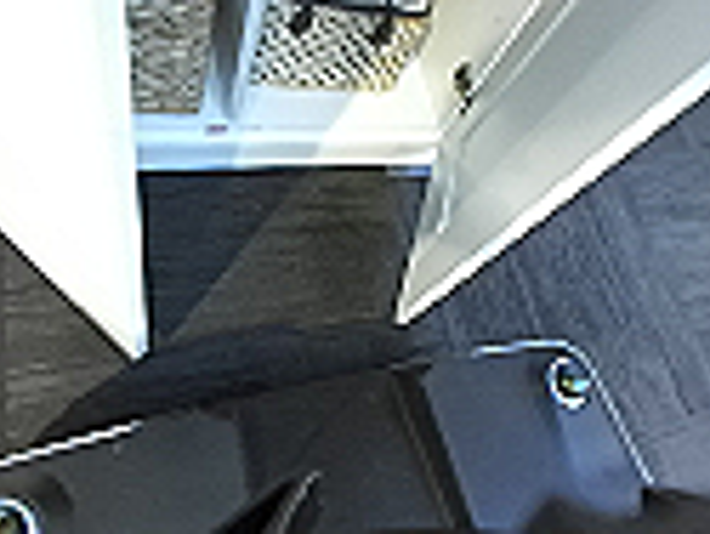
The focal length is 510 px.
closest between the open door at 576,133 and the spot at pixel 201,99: the open door at 576,133
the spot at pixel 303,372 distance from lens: 77 cm
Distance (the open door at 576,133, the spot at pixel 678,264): 91 cm
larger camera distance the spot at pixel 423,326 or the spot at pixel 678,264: the spot at pixel 678,264
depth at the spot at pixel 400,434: 54 cm
